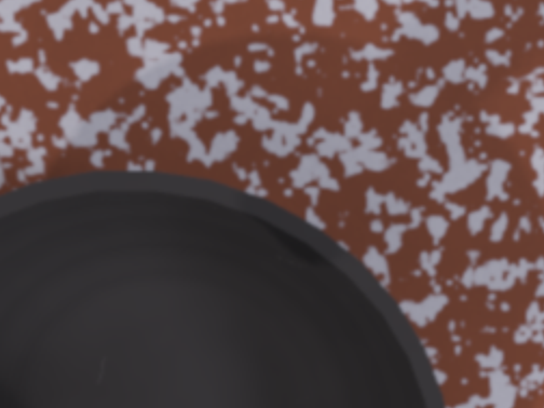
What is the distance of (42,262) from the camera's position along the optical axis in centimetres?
14.1

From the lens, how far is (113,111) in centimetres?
14.9

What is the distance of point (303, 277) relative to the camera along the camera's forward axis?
137mm

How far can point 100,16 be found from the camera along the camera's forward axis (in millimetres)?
147

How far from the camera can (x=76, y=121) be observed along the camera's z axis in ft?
0.49
